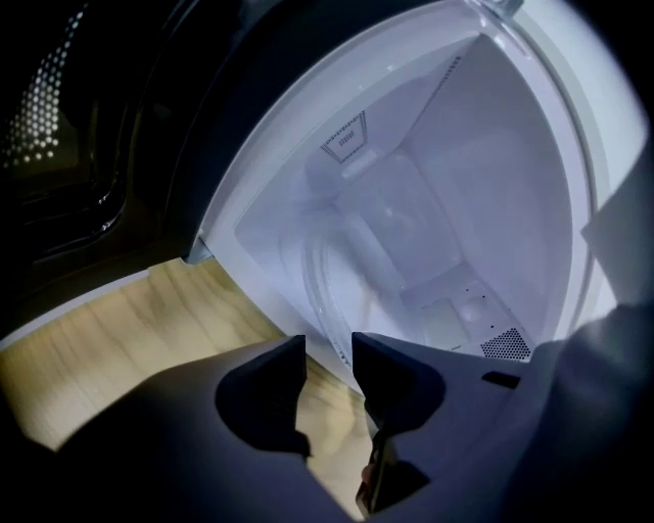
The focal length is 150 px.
Operator: Compare the depth of the spot at pixel (288, 244) and the spot at pixel (313, 186); which is closer to the camera?
Robot: spot at pixel (288, 244)
Operator: Compare the depth of the spot at pixel (330, 281) and the spot at pixel (359, 253); which is closer to the camera?
Robot: spot at pixel (330, 281)
Operator: Compare the depth of the spot at pixel (355, 392) and the spot at pixel (419, 328); which is closer to the camera?
Robot: spot at pixel (355, 392)
Operator: Does the spot at pixel (383, 181) sit beyond the 500mm mark from the camera? Write 1 for yes and 0 for no.
Robot: 0
Operator: How far apart, point to point, are the spot at pixel (330, 281) and the spot at pixel (288, 244) (millimetres)? No need to be exact. Just the number.
Robot: 55
Operator: Estimate the true distance between the spot at pixel (383, 181) and the spot at pixel (419, 328). [millimetres] No need to be exact. Just the number.
Robot: 280
